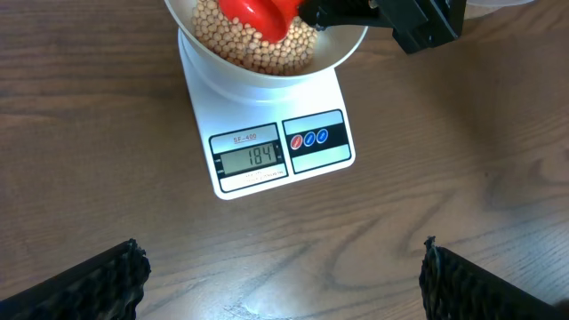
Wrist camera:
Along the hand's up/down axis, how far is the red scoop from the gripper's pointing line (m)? Offset is 0.076 m up.
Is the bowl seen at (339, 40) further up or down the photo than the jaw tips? The bowl seen at (339, 40) is further up in the photo.
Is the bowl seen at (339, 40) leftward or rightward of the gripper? That's right.
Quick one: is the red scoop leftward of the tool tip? Yep.
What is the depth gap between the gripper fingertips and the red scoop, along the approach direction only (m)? About 0.198 m.
